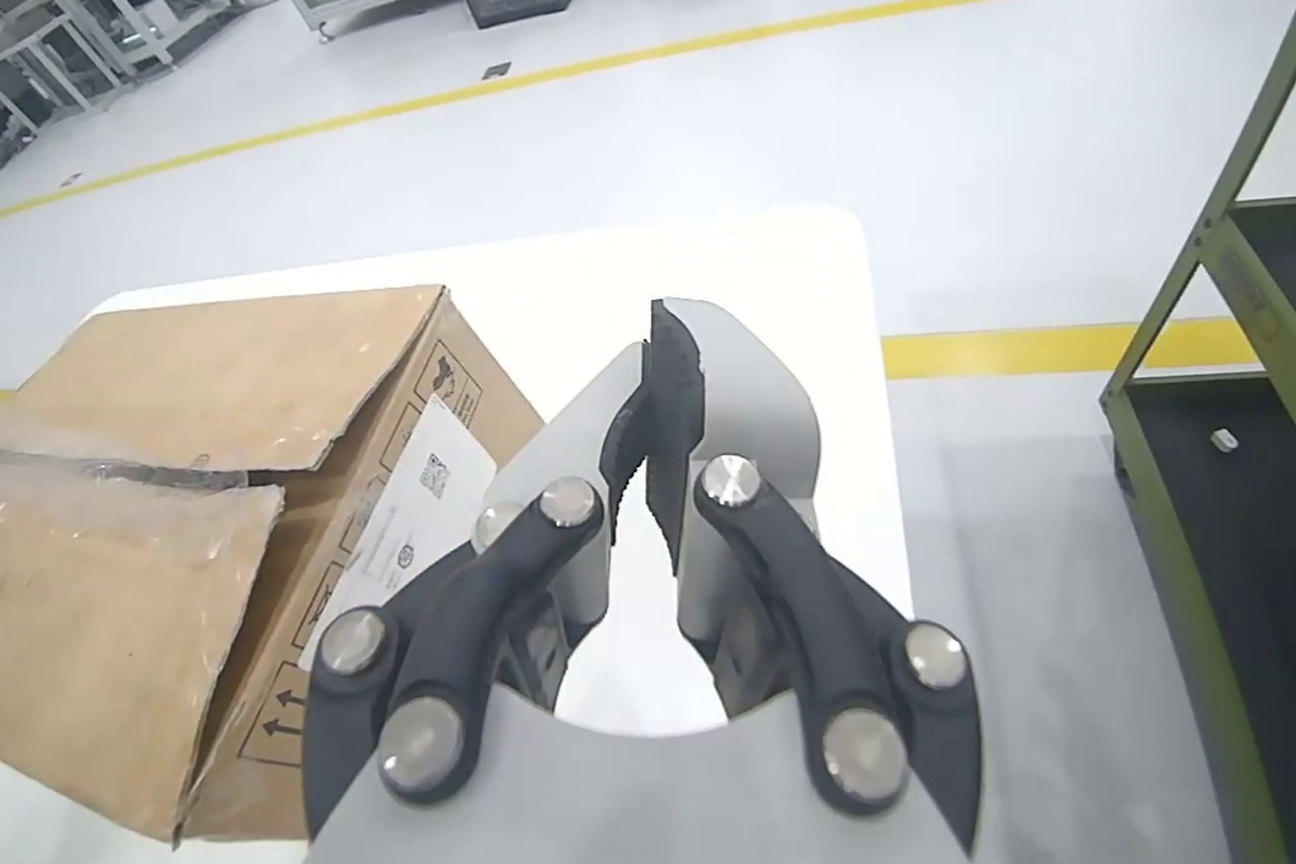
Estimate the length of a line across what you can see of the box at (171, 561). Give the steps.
Real span ≈ 23.6 cm
Opposite edges: (44, 783), (326, 294)
Span in the image = √((326 − 44)² + (783 − 294)²) = 564 px
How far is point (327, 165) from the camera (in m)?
2.288
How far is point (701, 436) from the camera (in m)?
0.091
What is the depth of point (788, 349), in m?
0.423
